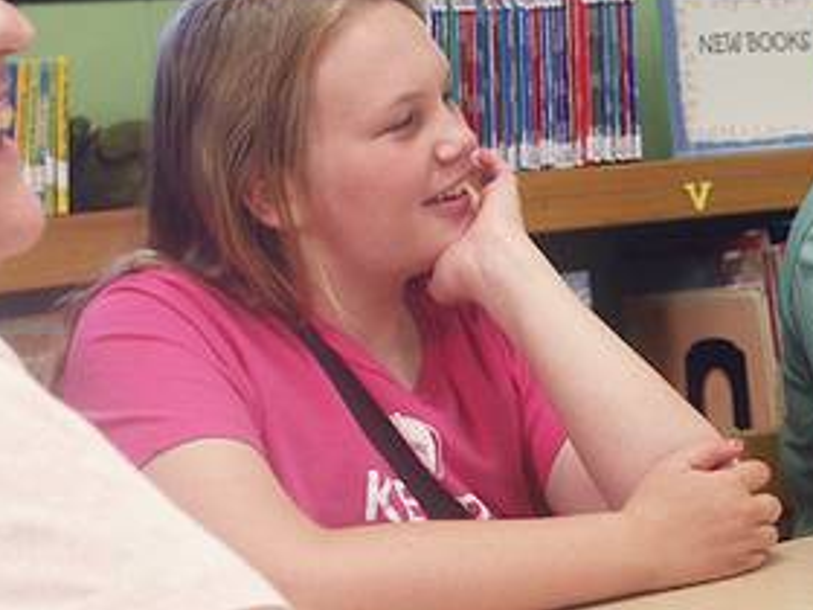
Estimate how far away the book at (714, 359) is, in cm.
282.4
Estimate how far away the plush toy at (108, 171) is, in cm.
258.8
